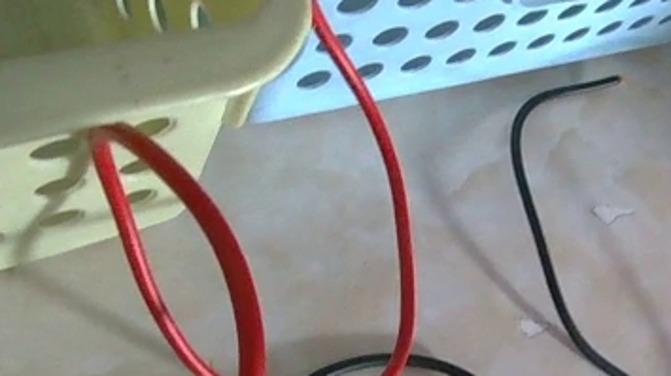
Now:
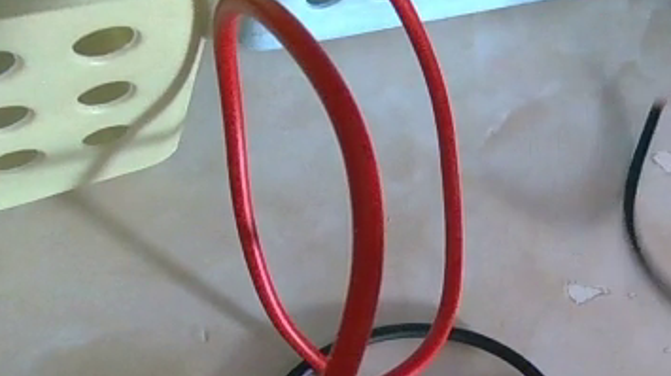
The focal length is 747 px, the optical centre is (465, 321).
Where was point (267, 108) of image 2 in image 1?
[261, 171]
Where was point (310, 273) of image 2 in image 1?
[299, 310]
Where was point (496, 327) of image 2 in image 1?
[459, 356]
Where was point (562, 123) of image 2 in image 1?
[513, 182]
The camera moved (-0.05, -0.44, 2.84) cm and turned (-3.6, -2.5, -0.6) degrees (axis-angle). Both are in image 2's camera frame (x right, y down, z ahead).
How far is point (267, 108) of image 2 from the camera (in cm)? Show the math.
Same point in image 1: (261, 171)
Lens distortion: small
Corrected for the turn = (261, 171) rotated by (3.6, 2.5, 0.6) degrees = (295, 121)
Parallax in x = 295 - 267 = 28 px
Pixels from centre = 295 - 465 = -170 px
Depth = (focal length × move right - pixels from centre × move ahead) / parallax = (747 × (-0.05) - (-170) × 2.84) / 28 = (-37.35 - (-482.8)) / 28 = 445.45 / 28 = 15.9 cm
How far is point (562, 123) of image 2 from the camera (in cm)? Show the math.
Same point in image 1: (513, 182)
Lens distortion: small
Corrected for the turn = (513, 182) rotated by (3.6, 2.5, 0.6) degrees = (548, 133)
Parallax in x = 548 - 562 = -14 px
Pixels from centre = 548 - 465 = 83 px
Depth = (focal length × move right - pixels from centre × move ahead) / parallax = (747 × (-0.05) - 83 × 2.84) / (-14) = (-37.35 - 235.72) / (-14) = -273.07 / (-14) = 19.5 cm
